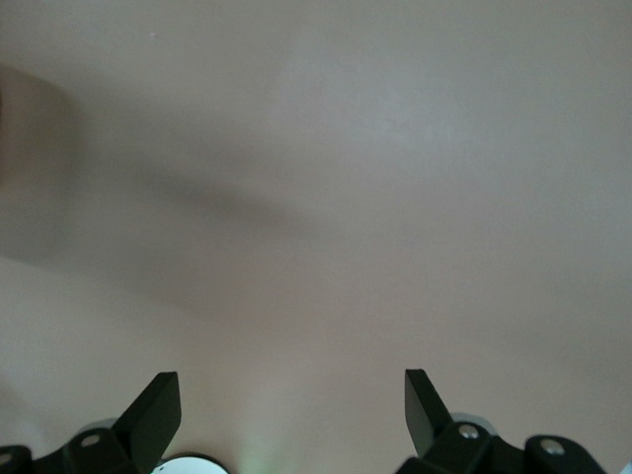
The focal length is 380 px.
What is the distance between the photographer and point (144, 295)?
552 millimetres

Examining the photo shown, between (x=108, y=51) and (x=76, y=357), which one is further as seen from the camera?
(x=76, y=357)

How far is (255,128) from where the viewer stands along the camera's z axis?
48.2 cm

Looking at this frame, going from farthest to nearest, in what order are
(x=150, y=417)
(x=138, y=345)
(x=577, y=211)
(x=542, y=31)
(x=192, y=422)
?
(x=192, y=422) → (x=138, y=345) → (x=577, y=211) → (x=542, y=31) → (x=150, y=417)

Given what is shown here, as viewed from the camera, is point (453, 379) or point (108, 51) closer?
point (108, 51)

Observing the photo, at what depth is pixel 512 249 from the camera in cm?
53.0

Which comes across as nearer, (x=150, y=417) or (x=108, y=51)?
(x=150, y=417)

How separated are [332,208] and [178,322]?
284 millimetres

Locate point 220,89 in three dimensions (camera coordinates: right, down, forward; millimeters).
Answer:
(-120, -183, 468)

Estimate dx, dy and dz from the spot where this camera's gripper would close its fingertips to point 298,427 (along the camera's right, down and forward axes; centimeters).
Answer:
(-2.1, 25.0, 46.0)

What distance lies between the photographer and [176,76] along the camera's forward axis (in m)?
0.46

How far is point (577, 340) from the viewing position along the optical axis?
1.883 feet

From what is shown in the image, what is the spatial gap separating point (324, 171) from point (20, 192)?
407mm

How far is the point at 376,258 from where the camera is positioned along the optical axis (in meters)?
0.54

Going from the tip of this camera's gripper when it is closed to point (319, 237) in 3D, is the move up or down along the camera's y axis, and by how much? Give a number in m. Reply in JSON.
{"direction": "up", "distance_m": 0.061}

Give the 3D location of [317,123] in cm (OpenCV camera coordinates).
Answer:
(-0.1, -14.4, 48.0)

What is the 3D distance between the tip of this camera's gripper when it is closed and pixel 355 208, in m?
0.37

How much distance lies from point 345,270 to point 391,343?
5.49 inches

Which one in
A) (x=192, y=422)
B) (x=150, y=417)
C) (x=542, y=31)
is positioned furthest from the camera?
(x=192, y=422)

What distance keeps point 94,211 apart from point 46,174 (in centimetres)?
7.4

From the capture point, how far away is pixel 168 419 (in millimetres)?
139

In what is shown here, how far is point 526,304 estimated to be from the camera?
55.6 cm

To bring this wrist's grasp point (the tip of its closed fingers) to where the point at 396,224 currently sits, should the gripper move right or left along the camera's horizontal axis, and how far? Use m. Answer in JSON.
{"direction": "right", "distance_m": 0.117}

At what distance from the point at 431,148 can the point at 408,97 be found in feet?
0.23

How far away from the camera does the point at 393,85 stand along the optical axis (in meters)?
0.47

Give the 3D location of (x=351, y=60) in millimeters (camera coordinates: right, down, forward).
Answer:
(39, -214, 458)

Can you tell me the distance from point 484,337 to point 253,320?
1.139ft
